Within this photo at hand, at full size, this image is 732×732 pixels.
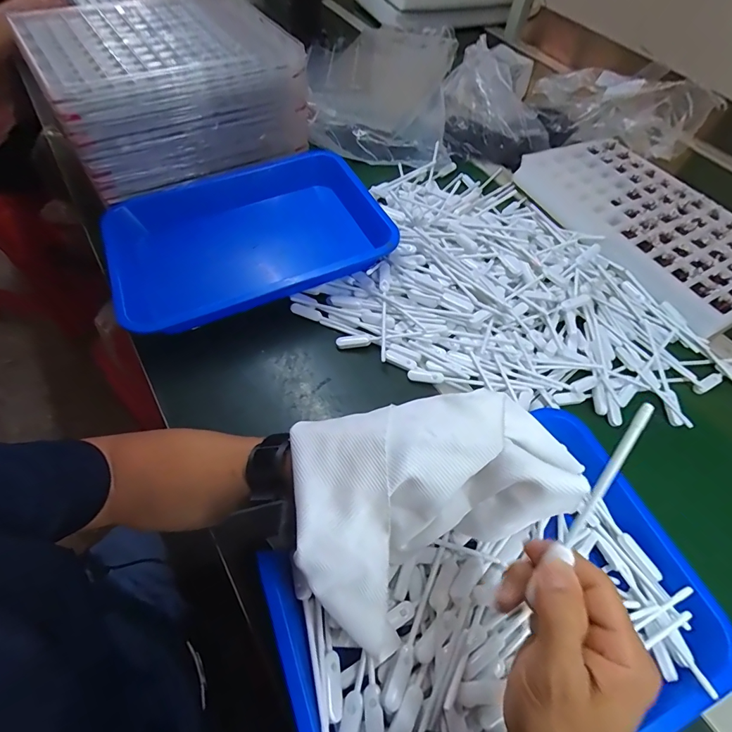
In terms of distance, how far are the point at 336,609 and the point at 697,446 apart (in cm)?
48.1

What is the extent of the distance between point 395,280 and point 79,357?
120.3cm

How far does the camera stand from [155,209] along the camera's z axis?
58.3 cm

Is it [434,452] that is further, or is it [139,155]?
[139,155]

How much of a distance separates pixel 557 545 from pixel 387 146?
0.765 m

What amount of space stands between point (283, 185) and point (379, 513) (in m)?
0.556

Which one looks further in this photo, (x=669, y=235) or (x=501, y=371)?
(x=669, y=235)

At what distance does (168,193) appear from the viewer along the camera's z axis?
1.919 feet

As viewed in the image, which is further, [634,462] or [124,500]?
[634,462]

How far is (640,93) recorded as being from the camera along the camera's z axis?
752mm

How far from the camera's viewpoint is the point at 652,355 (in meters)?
0.536

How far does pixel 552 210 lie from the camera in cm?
70.7

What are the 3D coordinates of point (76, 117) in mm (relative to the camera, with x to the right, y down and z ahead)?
(-346, -296, 475)

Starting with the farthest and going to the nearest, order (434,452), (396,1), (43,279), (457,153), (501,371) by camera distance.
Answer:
(396,1), (43,279), (457,153), (501,371), (434,452)

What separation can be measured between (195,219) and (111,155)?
5.11 inches

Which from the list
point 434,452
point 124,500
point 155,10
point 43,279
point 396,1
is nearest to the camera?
point 434,452

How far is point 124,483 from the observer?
347 mm

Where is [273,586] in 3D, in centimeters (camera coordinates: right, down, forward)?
(-7.9, 18.9, 34.0)

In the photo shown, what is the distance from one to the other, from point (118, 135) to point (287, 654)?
626mm

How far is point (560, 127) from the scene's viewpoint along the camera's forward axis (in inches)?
31.53

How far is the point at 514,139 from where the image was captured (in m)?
0.784

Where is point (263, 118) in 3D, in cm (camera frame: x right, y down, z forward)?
(-16.1, -38.9, 62.6)

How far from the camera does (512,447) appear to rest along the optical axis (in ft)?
1.034
